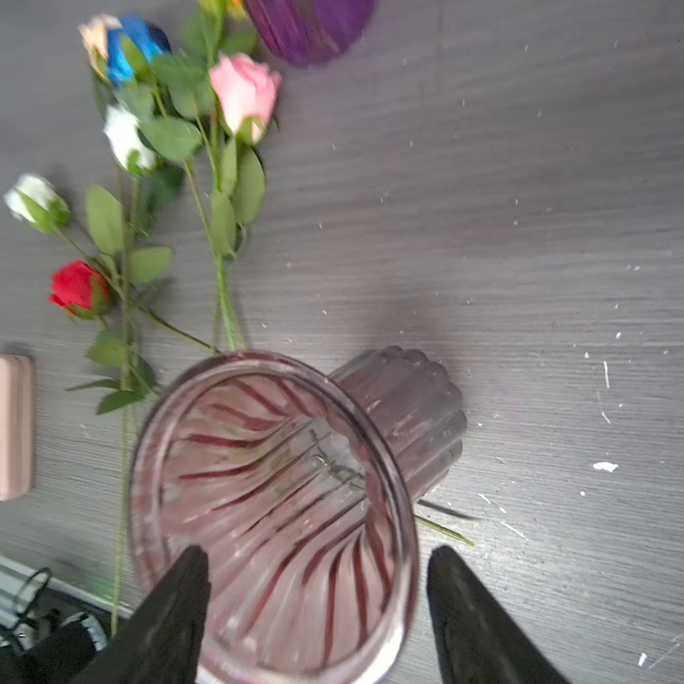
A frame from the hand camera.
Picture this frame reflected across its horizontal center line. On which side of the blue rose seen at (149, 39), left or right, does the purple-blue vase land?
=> right
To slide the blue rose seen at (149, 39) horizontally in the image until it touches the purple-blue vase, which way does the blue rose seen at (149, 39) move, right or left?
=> right
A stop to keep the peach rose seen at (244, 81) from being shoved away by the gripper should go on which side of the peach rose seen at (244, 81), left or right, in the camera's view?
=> left
